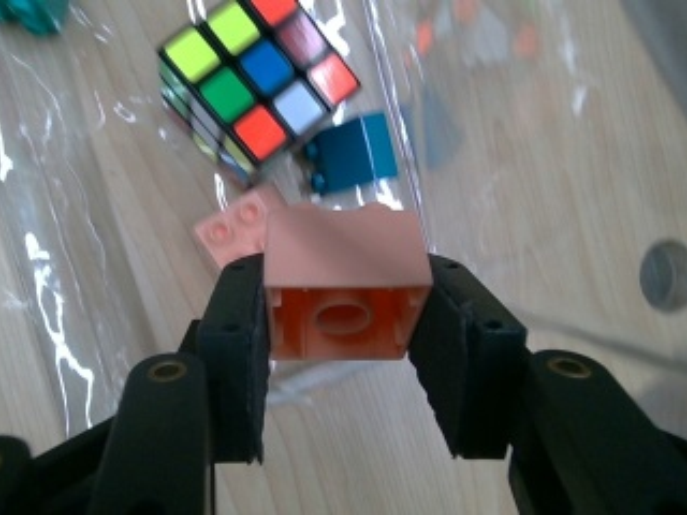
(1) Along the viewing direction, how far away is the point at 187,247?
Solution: 21.6 cm.
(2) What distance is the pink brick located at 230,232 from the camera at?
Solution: 20.1 cm.
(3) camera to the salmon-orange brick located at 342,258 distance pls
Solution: 8.7 cm.
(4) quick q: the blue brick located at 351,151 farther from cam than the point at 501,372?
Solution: Yes.
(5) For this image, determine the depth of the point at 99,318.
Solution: 20.2 cm.
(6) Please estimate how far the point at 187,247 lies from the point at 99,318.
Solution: 5.1 cm.
